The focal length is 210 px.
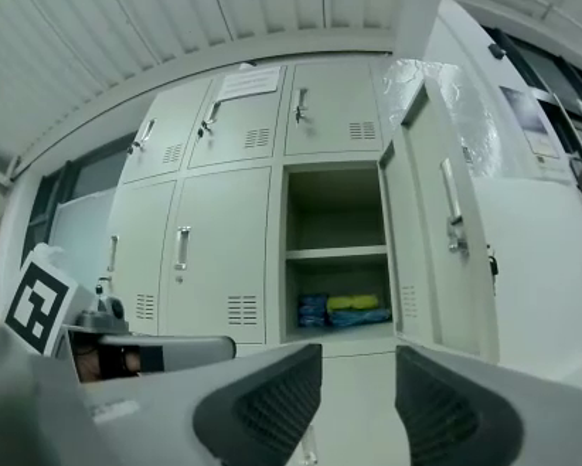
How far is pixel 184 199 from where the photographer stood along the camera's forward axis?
0.593 m

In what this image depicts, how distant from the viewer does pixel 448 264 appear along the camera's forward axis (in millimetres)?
233

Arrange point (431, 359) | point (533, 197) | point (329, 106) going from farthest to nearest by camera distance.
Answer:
1. point (329, 106)
2. point (533, 197)
3. point (431, 359)

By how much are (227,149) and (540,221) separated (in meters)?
0.851

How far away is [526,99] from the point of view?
85.7 centimetres

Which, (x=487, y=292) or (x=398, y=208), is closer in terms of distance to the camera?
(x=487, y=292)

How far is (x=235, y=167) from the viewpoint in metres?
0.581

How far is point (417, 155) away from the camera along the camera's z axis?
1.039 feet

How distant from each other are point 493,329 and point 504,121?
1.592 metres

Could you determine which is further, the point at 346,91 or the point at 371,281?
the point at 371,281

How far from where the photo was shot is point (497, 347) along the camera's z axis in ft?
0.443

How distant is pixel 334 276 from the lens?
812mm

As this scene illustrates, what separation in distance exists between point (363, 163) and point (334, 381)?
0.508 meters

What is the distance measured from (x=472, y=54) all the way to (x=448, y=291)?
2250 millimetres

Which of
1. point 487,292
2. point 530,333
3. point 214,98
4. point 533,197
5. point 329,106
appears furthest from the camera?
point 214,98

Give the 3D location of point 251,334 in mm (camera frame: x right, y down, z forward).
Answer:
(-92, 214, 445)

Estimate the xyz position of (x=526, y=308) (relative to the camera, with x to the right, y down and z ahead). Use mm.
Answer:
(468, 159, 252)

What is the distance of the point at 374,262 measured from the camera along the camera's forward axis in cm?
65.3

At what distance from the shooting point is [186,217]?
0.573 meters

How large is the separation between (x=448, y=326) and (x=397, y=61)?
932mm

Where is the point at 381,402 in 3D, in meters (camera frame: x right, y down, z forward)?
(0.160, 0.348, 0.335)

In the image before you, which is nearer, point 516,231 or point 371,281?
point 516,231

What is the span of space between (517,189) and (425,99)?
1.122 feet
